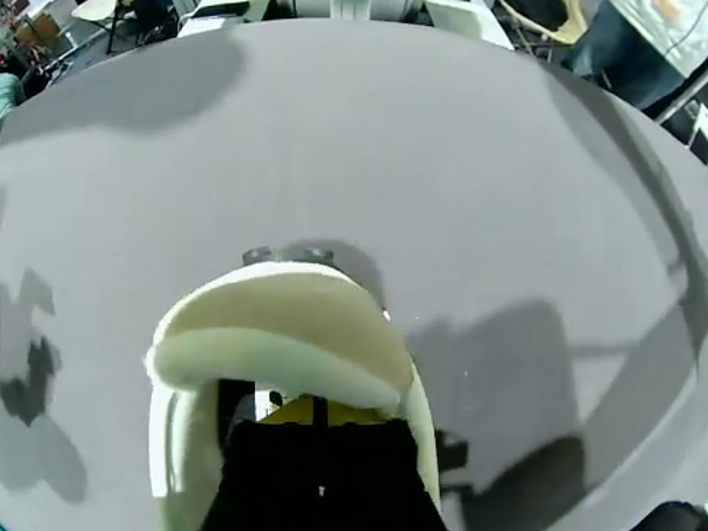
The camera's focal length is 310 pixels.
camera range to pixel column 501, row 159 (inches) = 8
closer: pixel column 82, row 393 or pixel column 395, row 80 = pixel column 82, row 393
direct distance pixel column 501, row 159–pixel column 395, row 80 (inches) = 4
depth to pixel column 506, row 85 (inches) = 9
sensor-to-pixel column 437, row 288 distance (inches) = 7
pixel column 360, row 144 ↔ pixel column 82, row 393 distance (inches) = 10
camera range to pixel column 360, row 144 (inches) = 7
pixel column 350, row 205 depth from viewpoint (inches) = 7
